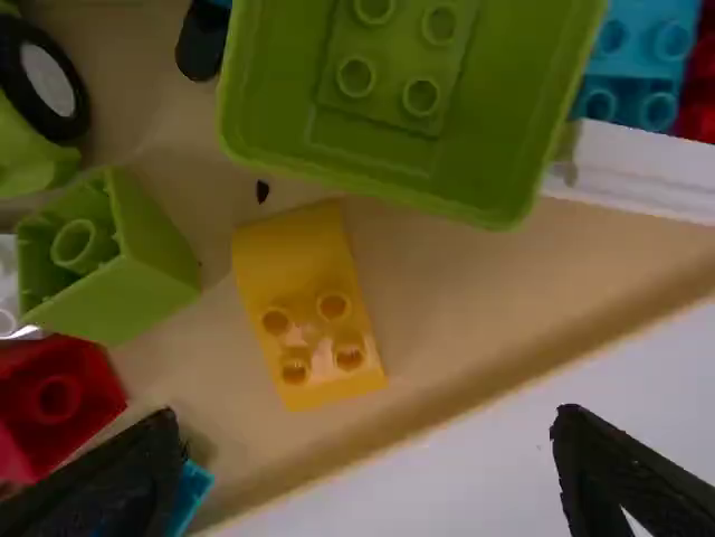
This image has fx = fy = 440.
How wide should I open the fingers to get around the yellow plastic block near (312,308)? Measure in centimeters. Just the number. 3.1
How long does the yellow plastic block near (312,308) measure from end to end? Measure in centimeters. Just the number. 5.8
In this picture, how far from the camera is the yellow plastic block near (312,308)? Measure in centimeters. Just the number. 12.2
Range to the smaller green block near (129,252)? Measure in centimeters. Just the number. 10.1
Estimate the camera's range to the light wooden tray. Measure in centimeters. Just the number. 14.7
